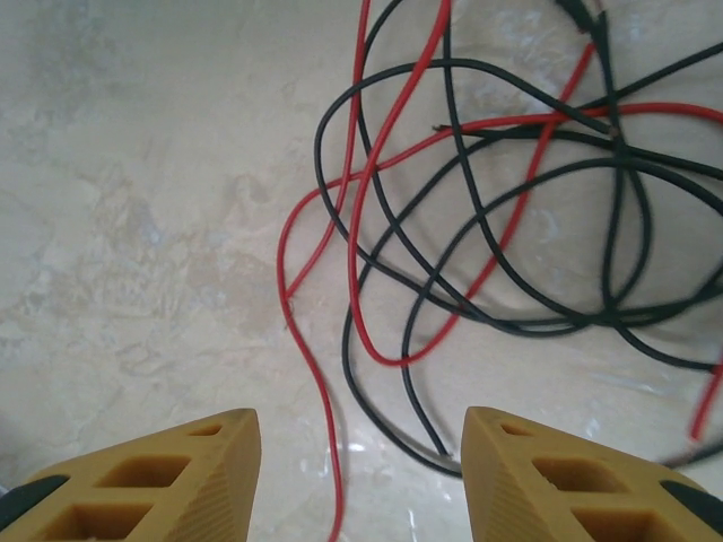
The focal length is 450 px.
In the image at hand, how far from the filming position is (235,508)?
0.079m

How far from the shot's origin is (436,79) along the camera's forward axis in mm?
197

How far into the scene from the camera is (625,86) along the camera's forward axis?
16.5 cm

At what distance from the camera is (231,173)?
24.6 centimetres

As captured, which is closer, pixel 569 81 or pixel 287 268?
pixel 569 81

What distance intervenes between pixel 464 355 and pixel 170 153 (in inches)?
8.15

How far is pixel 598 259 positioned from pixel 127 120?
28.4 centimetres

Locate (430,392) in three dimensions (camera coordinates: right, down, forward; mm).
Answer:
(31, 54, 194)

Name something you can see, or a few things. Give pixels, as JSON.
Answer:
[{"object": "red strand", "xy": [332, 451]}]

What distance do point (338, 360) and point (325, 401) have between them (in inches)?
0.80

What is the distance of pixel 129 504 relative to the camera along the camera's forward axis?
59mm

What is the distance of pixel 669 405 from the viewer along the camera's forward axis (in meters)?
0.156

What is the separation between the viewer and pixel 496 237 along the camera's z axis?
0.603 feet

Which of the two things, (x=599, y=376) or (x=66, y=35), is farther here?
(x=66, y=35)

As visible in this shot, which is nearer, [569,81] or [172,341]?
[569,81]

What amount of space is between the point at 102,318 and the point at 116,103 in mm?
142

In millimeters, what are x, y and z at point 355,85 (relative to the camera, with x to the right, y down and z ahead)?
(-2, -81, 197)

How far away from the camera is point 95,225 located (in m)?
0.296
